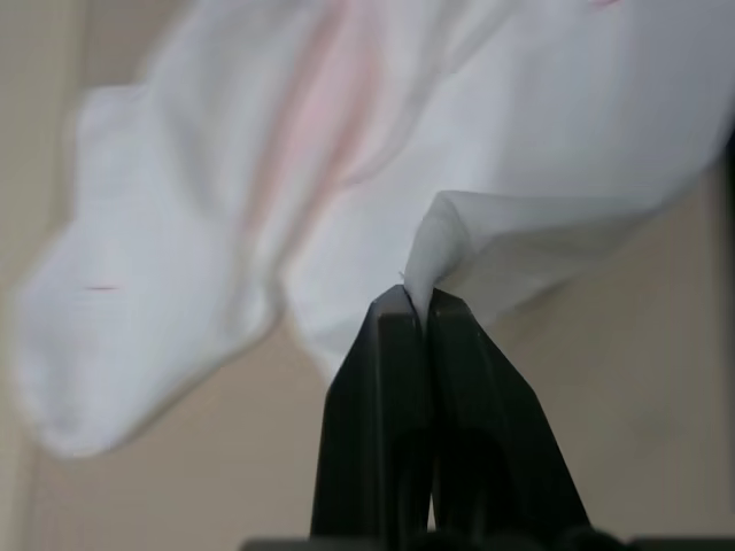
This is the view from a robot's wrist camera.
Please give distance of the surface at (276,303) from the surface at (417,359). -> 171 millimeters
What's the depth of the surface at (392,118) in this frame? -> 195 millimeters
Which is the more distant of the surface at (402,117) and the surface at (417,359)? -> The surface at (402,117)
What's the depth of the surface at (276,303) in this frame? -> 230 millimeters
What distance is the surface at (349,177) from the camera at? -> 202 millimeters
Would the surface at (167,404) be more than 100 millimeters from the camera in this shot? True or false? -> True
